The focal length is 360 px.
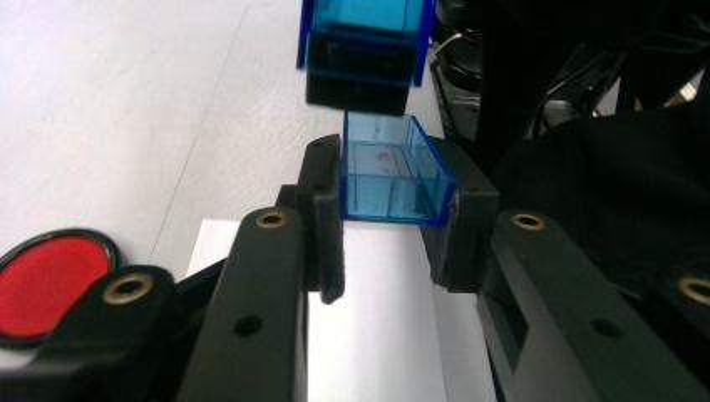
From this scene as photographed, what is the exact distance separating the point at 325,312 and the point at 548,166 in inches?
8.73

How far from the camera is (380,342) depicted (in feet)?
0.66

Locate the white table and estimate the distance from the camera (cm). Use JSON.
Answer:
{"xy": [126, 108], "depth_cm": 29.4}

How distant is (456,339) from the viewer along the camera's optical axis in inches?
8.16

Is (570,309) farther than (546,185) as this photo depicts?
No

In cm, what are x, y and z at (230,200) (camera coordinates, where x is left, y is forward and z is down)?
(8.6, 25.0, -0.1)

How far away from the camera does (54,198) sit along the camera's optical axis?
23.9cm

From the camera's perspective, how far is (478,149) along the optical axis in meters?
0.45

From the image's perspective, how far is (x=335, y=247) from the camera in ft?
0.29

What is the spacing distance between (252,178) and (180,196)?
5.0 centimetres

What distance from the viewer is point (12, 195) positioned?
0.24 metres

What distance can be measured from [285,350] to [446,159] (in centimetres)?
7.1

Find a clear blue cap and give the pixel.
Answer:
(394, 171)

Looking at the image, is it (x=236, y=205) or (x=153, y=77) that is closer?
(x=236, y=205)

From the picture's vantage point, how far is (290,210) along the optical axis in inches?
3.28

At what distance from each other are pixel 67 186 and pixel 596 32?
429 millimetres

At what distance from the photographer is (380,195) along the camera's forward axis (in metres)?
0.09

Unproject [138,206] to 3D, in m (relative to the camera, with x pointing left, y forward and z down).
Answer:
(0.144, 0.240, 0.004)

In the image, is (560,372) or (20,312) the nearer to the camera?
(560,372)
